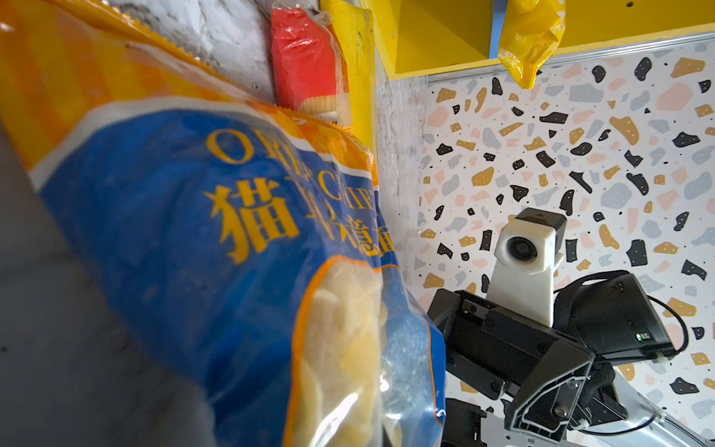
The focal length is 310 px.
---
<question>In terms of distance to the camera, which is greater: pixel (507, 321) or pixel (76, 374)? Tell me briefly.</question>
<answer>Pixel (507, 321) lies farther out.</answer>
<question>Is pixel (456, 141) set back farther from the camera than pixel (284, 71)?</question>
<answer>Yep.</answer>
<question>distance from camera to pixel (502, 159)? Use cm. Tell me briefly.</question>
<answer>About 85.2 centimetres from the camera.</answer>
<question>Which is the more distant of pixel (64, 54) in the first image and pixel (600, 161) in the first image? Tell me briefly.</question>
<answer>Pixel (600, 161) in the first image.</answer>
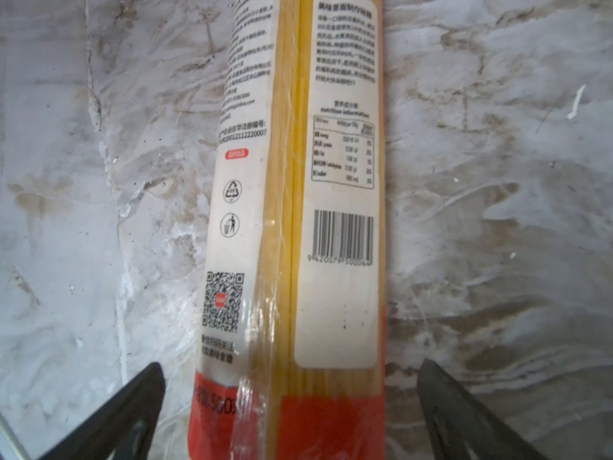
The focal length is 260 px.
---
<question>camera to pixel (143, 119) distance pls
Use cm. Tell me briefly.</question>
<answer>Around 16.6 centimetres.</answer>
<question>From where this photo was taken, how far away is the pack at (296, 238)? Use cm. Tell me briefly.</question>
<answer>10.6 centimetres or so.</answer>
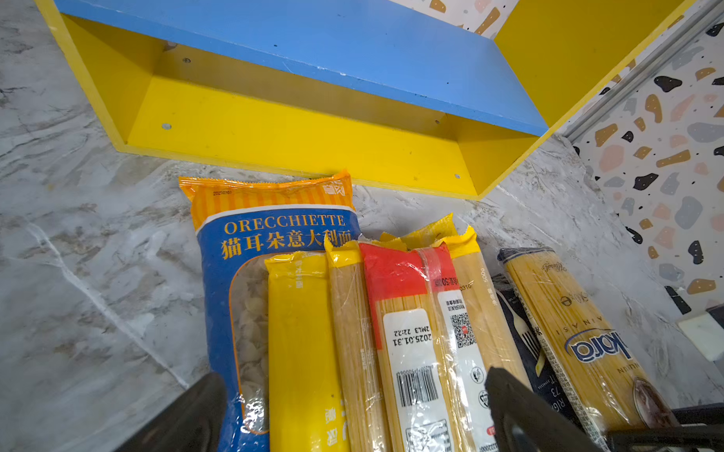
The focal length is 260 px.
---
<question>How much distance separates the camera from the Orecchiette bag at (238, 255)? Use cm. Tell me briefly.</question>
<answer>Approximately 22.2 centimetres.</answer>
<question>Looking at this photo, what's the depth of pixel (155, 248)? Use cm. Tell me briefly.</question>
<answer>About 25.6 centimetres.</answer>
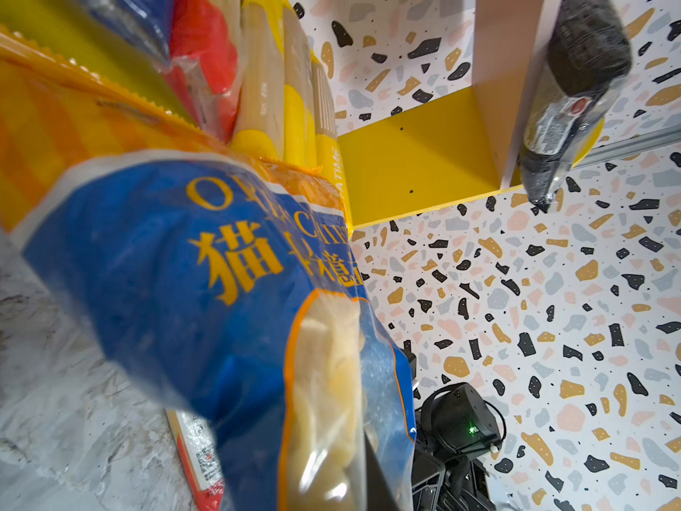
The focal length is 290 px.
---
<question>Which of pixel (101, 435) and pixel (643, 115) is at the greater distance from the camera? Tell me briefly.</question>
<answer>Pixel (643, 115) is the farther one.</answer>
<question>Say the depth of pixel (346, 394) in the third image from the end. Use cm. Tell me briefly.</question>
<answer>Roughly 10.0 centimetres from the viewpoint.</answer>
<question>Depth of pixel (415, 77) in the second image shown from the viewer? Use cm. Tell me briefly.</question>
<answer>Close to 14.3 centimetres.</answer>
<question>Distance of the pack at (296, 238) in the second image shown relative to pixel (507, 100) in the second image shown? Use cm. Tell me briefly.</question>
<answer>I get 12.6 centimetres.</answer>
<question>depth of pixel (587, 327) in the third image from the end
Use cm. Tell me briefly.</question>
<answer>About 11.4 centimetres from the camera.</answer>
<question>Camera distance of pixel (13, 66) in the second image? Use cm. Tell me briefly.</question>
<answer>The depth is 19.5 centimetres.</answer>
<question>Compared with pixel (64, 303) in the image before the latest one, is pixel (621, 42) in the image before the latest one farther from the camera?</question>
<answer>Yep.</answer>
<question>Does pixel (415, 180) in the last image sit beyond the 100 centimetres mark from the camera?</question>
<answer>Nope.</answer>
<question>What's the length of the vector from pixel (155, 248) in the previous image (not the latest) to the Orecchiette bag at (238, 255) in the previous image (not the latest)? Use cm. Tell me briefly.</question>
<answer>Straight line: 10.5 centimetres.</answer>
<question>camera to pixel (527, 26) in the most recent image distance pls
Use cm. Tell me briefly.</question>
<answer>About 27.3 centimetres from the camera.</answer>
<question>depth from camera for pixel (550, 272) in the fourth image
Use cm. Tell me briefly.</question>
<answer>Close to 80.2 centimetres.</answer>
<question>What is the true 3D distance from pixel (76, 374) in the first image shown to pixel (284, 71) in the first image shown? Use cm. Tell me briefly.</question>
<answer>Looks like 16.8 centimetres.</answer>
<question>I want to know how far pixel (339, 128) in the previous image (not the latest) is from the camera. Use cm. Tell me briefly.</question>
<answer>I'd estimate 41.6 centimetres.</answer>
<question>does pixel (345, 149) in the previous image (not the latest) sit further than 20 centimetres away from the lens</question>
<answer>Yep.</answer>
